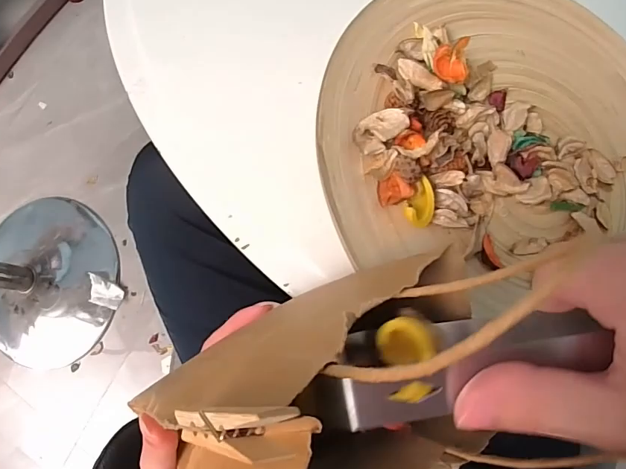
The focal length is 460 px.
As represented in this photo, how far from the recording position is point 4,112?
93.5 cm

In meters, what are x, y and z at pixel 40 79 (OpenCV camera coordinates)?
(-0.650, -0.423, 0.956)

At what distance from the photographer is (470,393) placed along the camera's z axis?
0.405 feet

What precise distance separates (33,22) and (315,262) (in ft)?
3.75

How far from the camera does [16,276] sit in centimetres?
79.6

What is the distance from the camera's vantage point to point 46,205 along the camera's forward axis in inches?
35.78

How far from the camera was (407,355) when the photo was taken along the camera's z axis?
0.514 feet

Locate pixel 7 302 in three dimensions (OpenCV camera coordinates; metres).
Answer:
(-0.644, 0.120, 0.808)

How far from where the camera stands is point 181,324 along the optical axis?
1.246ft

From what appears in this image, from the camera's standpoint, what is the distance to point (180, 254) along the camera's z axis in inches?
13.76

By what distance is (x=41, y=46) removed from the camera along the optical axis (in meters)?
0.96

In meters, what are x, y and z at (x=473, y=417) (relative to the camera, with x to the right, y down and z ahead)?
(0.049, 0.051, 0.121)

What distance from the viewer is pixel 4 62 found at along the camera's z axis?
91.5 cm
